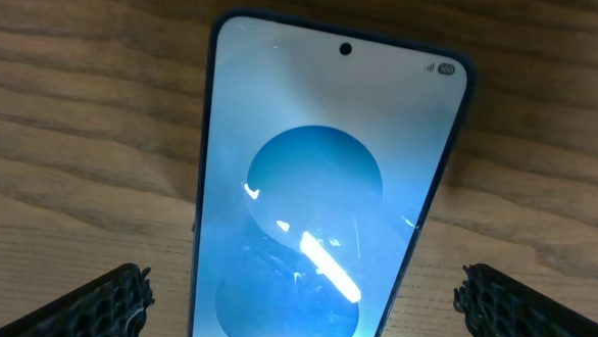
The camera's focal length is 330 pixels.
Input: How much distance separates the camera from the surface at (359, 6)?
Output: roughly 9.4 centimetres
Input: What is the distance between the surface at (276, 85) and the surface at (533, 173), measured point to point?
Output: roughly 9.0 centimetres
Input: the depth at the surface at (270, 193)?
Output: roughly 10.7 centimetres
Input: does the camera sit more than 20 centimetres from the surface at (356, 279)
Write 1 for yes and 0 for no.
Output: 0
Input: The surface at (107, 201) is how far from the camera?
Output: roughly 12.1 centimetres
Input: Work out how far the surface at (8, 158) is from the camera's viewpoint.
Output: roughly 11.7 centimetres
